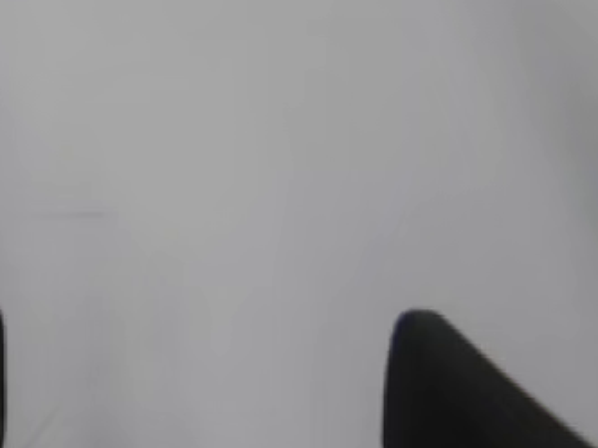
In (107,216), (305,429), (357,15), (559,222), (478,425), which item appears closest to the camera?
(478,425)

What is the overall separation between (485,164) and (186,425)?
0.658 ft

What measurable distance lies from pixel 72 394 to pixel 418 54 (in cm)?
26.3

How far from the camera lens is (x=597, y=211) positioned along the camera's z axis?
0.45m

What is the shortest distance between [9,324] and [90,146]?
9.8cm

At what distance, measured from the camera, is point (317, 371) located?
0.38 metres

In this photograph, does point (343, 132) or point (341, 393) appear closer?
point (341, 393)

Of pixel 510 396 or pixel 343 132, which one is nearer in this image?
pixel 510 396

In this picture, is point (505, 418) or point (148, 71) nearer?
point (505, 418)

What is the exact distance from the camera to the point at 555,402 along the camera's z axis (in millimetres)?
390

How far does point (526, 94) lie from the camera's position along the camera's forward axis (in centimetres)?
48.8

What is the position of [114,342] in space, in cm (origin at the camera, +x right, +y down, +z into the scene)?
(-7.6, 4.9, 36.6)

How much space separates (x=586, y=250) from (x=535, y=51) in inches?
5.15

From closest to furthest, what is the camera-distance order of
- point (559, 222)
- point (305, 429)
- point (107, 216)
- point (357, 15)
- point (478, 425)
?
point (478, 425), point (305, 429), point (107, 216), point (559, 222), point (357, 15)

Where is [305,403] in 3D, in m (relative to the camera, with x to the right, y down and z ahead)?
(0.002, 0.071, 0.368)

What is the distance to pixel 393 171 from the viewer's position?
442 millimetres

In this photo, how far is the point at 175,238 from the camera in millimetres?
398

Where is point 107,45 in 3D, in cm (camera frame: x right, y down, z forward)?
(-10.1, -9.4, 45.6)

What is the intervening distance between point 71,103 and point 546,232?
236 mm

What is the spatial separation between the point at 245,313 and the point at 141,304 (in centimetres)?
4.5

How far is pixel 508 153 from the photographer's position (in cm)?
46.2

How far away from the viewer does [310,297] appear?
395mm

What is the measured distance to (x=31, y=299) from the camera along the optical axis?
1.210 ft
